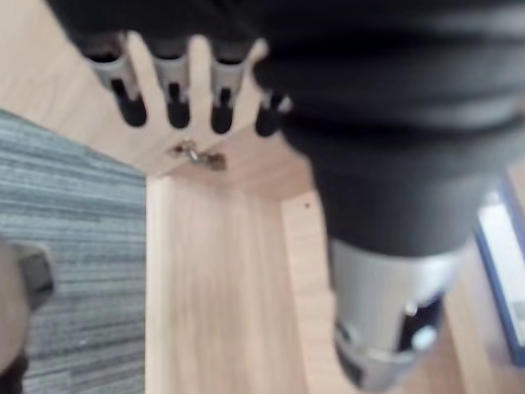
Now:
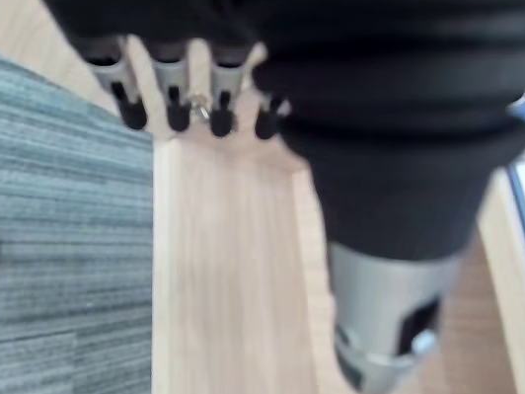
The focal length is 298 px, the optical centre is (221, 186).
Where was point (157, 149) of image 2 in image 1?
[150, 185]
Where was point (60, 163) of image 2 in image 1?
[56, 204]
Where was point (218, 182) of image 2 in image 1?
[209, 215]
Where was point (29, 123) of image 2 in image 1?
[27, 168]
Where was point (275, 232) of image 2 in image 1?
[266, 261]
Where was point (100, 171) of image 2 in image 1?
[94, 209]
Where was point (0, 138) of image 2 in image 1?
[0, 184]
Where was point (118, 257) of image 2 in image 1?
[112, 292]
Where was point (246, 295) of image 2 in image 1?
[238, 326]
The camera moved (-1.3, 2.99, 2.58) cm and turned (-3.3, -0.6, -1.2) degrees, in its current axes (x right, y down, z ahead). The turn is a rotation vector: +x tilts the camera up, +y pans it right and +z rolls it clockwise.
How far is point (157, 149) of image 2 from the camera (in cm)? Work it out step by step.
Match in image 1: (150, 185)
Lens distortion: small
Without the rotation = (150, 185) rotated by (3.3, 0.6, 1.2) degrees = (153, 166)
Disparity in y = 166 - 149 = 17 px
Pixels from centre = 166 - 186 = -20 px
Depth = (focal length · move down - pixels from centre · move ahead) / disparity = (298 · 2.99 - (-20) · 2.58) / 17 = (891.02 - (-51.6)) / 17 = 942.62 / 17 = 55.4 cm
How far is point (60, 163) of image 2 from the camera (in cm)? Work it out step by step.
Match in image 1: (56, 204)
Lens distortion: small
Without the rotation = (56, 204) rotated by (3.3, 0.6, 1.2) degrees = (60, 183)
Disparity in y = 183 - 163 = 20 px
Pixels from centre = 183 - 186 = -3 px
Depth = (focal length · move down - pixels from centre · move ahead) / disparity = (298 · 2.99 - (-3) · 2.58) / 20 = (891.02 - (-7.74)) / 20 = 898.76 / 20 = 44.9 cm
